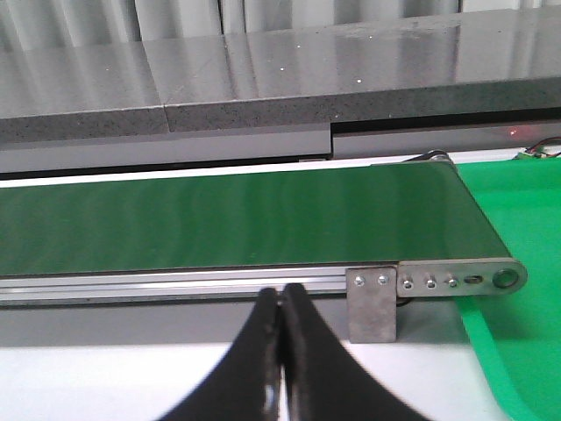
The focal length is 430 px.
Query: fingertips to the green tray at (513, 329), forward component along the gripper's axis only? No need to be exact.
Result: About 0.17 metres.
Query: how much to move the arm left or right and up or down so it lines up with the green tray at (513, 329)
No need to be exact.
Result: 0.17 metres to the right, 0.13 metres down.
